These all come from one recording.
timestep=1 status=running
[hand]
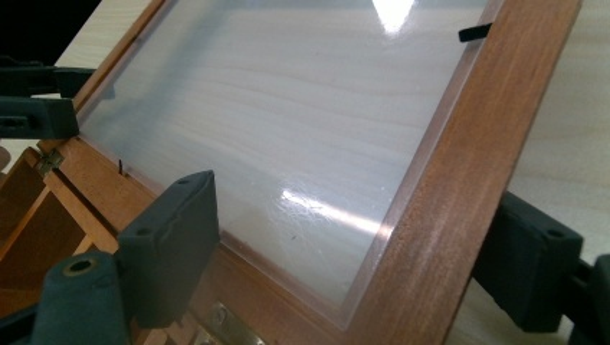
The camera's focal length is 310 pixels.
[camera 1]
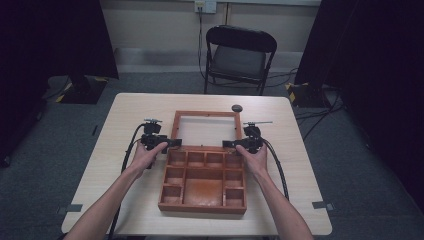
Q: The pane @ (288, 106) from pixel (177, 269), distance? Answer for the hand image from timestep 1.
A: 12.5 centimetres
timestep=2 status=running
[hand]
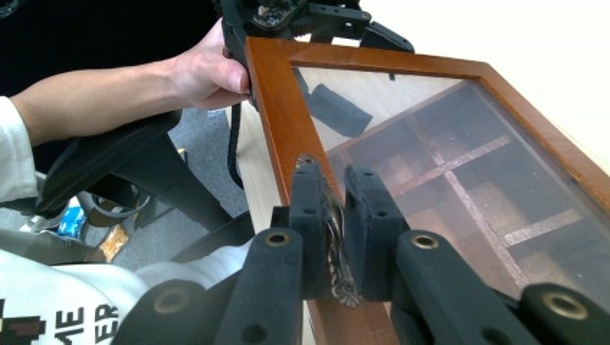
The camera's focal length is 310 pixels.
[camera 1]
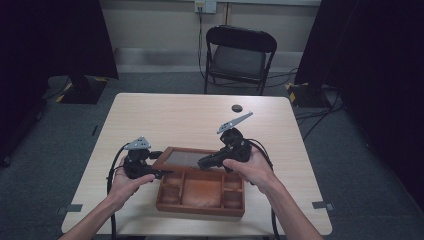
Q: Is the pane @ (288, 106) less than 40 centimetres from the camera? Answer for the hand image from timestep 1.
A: yep
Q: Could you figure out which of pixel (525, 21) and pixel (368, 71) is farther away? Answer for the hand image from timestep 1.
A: pixel (368, 71)
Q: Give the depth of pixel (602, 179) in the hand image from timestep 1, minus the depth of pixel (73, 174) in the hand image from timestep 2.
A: -30.8 centimetres
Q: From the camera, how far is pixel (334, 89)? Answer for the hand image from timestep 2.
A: 19.5 centimetres
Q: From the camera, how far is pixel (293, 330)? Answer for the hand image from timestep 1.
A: 7.6 centimetres
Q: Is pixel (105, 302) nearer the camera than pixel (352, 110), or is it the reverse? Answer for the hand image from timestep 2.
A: pixel (352, 110)
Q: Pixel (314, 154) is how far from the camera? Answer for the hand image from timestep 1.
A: 15.9 centimetres
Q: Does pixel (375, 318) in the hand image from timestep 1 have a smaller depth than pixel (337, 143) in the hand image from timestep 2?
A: yep
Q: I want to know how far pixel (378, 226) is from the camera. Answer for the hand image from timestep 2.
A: 7.9 centimetres
